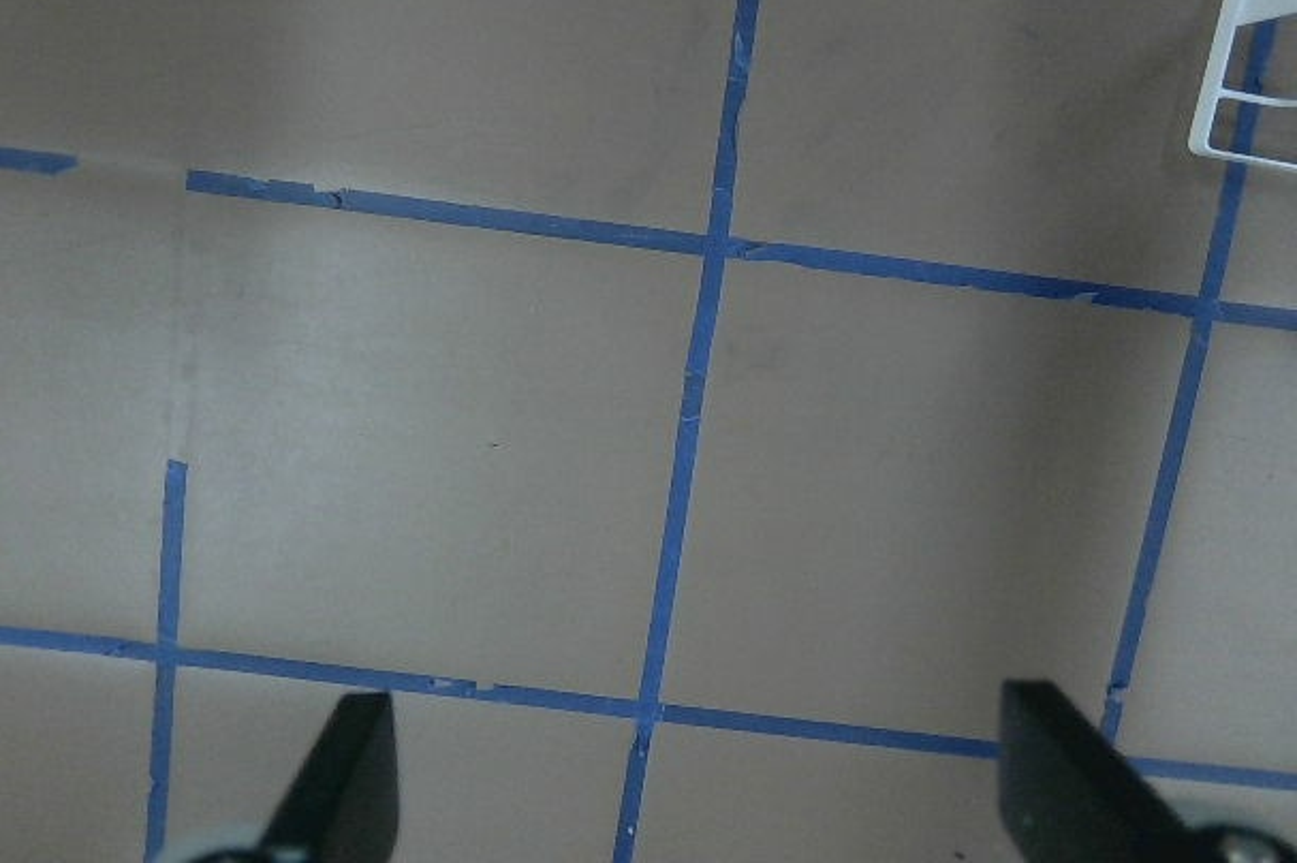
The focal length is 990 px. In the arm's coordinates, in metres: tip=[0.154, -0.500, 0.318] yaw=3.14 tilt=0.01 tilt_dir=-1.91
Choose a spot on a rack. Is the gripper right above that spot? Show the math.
Rack: pixel (1255, 50)
Where the gripper would land: (642, 403)
Error right in the picture: about 0.283 m
Error up in the picture: about 0.159 m
Picture right, in the arm's axes = (cos(yaw), sin(yaw)) = (cos(3.14), sin(3.14)) = (-1.000, 0.002)
Picture up, in the arm's axes = (-sin(yaw), cos(yaw)) = (-0.002, -1.000)
Move = error right * picture right + error up * picture up = 0.283 * (-1.000, 0.002) + 0.159 * (-0.002, -1.000) = (-0.283, -0.158) m
New position = tip + move = (0.154, -0.500) + (-0.283, -0.158) = (-0.129, -0.658) m
Length of the move = sqrt((-0.283)^2 + (-0.158)^2) = 0.324 m
Lined up (within 0.02 m)? 0.324 >= 0.02, so no
